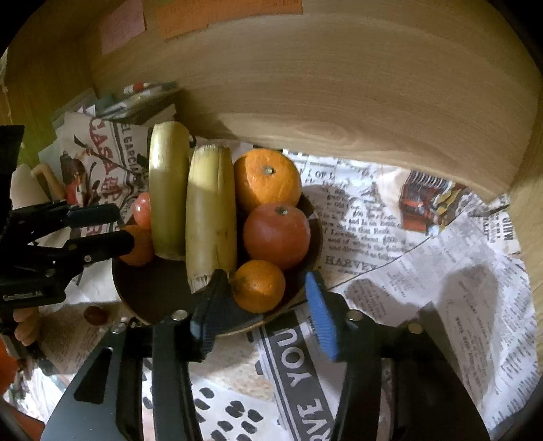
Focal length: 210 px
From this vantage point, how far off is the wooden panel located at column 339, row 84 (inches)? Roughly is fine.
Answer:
I'd say 7in.
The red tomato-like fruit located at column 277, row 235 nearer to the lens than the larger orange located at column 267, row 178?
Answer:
yes
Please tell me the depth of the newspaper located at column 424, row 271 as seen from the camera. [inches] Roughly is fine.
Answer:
I'd say 6in.
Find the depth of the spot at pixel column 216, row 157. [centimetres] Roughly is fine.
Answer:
15cm.
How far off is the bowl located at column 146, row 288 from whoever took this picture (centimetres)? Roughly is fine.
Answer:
About 14cm.
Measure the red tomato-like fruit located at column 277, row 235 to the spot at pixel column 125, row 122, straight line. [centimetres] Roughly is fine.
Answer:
My estimate is 23cm.
